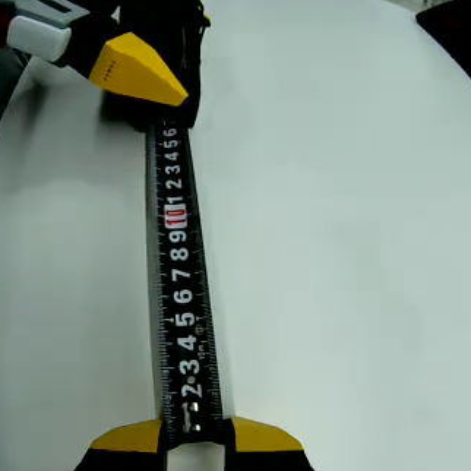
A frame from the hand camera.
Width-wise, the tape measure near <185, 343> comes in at 0.02 m.
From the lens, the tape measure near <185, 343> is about 0.12 m away.
